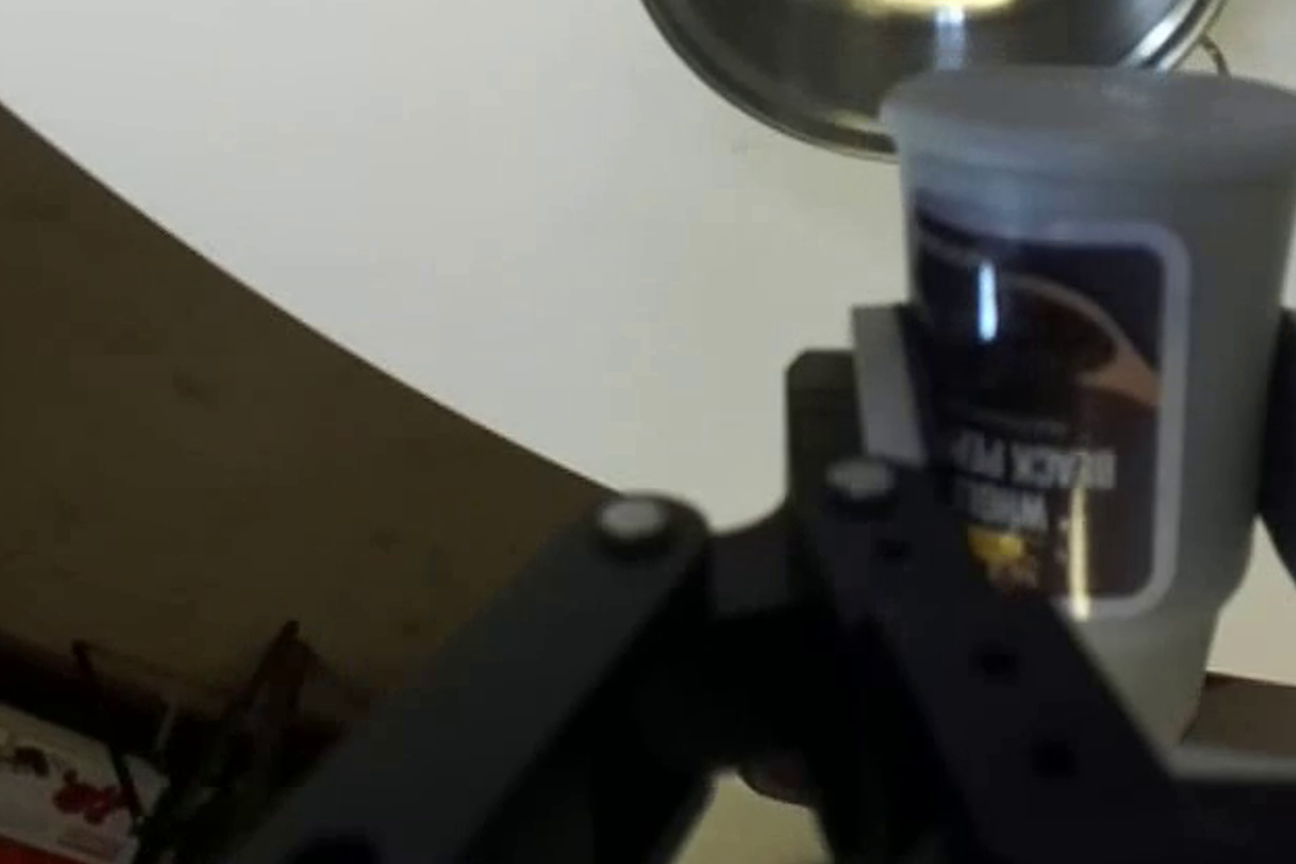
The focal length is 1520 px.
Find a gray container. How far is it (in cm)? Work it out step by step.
Position in the image: (1093, 385)
Opposite edges: (855, 341), (1262, 423)
Span in the image = sqrt((1262 - 855)^2 + (423 - 341)^2) = 415 px
Actual span ≈ 4.3 cm
Depth = focal length * actual span / span in the image = 1520 * 4.3 / 415 = 15.7 cm
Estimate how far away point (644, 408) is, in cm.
39.5
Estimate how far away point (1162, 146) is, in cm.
14.5
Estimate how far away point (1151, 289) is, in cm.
14.7
